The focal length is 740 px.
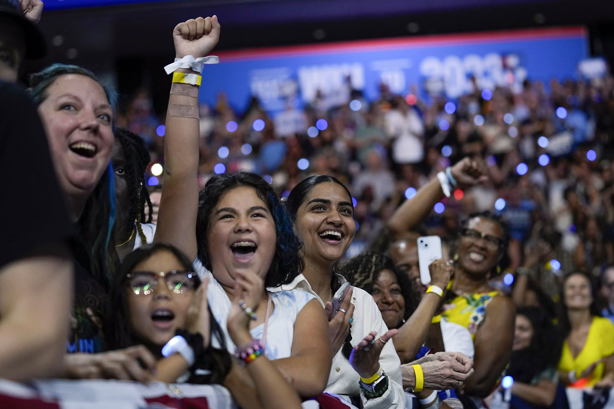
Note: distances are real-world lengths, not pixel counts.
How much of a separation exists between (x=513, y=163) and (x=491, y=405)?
5976mm

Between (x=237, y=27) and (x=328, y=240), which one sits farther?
(x=237, y=27)

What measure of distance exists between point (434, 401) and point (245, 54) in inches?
395

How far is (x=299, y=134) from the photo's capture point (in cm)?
1074

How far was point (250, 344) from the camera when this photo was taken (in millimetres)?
1678

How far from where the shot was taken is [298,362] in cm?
188

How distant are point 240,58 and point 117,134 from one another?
9925 mm

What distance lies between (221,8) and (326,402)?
8432 mm

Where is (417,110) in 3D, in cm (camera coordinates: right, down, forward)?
(168, -143, 1135)

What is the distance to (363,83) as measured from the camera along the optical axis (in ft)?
40.1

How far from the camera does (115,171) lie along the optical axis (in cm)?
268

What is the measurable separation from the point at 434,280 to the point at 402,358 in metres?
0.40

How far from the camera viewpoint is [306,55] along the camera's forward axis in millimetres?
12359

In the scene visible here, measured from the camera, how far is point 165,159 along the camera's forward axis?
2.18m

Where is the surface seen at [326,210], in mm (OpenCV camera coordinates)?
(76, 22, 2899)

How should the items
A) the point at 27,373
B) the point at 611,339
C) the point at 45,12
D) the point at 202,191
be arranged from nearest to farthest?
the point at 27,373
the point at 202,191
the point at 611,339
the point at 45,12

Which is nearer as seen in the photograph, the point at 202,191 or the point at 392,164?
the point at 202,191

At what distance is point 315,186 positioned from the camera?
117 inches

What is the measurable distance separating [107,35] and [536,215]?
6672 mm

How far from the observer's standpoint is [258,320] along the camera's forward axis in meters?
2.08

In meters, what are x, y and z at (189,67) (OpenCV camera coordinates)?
(-0.35, -0.41, 2.22)

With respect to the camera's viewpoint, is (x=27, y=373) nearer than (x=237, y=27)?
Yes

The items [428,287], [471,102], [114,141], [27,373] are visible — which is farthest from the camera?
[471,102]
